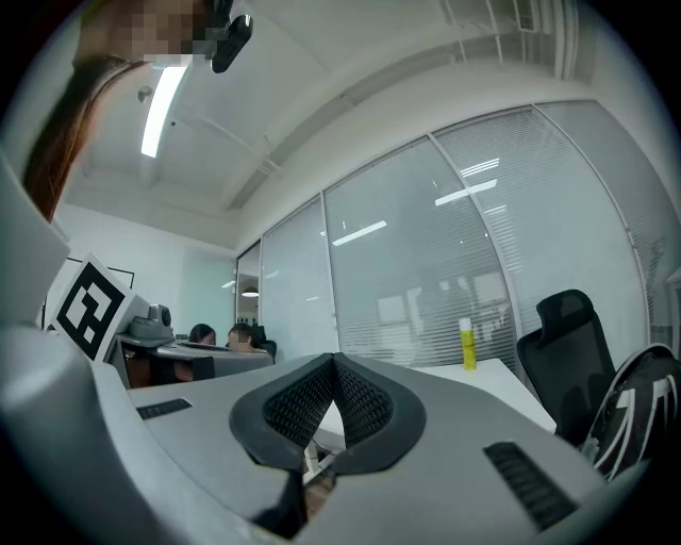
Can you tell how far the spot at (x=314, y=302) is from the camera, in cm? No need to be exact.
127 centimetres
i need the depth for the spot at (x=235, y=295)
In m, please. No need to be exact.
2.34 metres
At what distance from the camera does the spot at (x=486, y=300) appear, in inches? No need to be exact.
24 inches
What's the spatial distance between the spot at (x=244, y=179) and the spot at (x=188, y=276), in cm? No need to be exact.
172 centimetres
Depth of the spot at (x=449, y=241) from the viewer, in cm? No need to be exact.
78 centimetres
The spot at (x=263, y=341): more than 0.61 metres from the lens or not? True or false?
true
